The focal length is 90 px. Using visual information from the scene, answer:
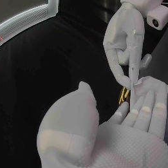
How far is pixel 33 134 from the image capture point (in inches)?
23.63

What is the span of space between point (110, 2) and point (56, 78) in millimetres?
938

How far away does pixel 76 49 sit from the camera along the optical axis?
103.2 centimetres

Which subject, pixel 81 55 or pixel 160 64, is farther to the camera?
pixel 81 55

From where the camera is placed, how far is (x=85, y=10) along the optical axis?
1066 millimetres

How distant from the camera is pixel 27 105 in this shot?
68.9cm

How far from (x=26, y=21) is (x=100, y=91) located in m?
1.318

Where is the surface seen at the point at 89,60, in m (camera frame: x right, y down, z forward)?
(0.065, -0.215, 0.997)

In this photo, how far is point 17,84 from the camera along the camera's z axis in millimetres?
744

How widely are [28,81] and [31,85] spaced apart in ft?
0.191

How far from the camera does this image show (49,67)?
88.0cm

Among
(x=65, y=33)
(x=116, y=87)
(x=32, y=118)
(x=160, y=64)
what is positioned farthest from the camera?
(x=65, y=33)

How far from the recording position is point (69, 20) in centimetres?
125.1

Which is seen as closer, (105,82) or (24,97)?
(24,97)

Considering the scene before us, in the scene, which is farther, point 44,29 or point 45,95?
point 44,29

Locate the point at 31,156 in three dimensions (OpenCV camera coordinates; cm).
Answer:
(-40.6, 42.2, 50.9)

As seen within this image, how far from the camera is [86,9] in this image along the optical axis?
41.41 inches

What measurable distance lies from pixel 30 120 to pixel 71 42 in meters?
0.839

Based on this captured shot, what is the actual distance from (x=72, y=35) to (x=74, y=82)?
579 millimetres

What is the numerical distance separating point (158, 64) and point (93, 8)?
1019mm

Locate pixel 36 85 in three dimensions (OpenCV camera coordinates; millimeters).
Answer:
(-458, 11, 780)

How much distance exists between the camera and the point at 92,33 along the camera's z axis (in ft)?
3.880

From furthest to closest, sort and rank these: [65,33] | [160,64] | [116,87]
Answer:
[65,33]
[116,87]
[160,64]
